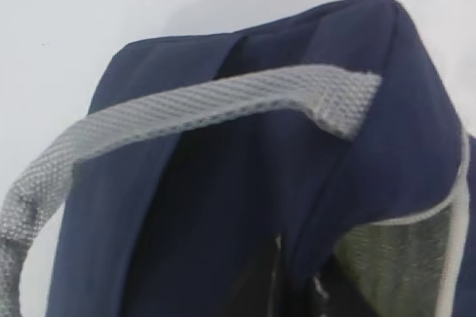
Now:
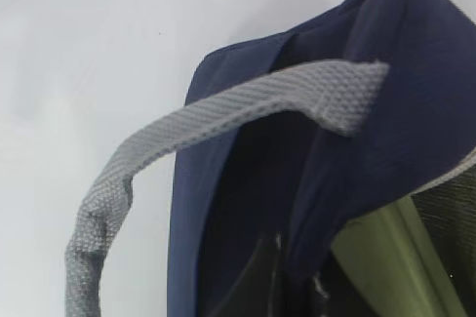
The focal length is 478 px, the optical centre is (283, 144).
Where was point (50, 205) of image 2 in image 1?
out of view
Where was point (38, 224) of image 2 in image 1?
out of view
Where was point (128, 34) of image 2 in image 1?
[14, 44]
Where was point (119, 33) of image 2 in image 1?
[4, 43]
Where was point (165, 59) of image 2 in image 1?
[54, 70]
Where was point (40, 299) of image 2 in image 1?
out of view
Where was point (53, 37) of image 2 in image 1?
out of view
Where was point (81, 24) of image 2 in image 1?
out of view
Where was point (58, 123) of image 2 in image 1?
out of view
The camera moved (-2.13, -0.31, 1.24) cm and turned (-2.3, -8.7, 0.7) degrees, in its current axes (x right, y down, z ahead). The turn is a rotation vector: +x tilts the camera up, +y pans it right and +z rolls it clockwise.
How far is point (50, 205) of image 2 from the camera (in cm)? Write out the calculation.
In image 1: out of view, so can't triangulate
Estimated depth ~ 26.3 cm
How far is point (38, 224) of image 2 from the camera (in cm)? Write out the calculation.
In image 1: out of view, so can't triangulate
Estimated depth ~ 25.9 cm
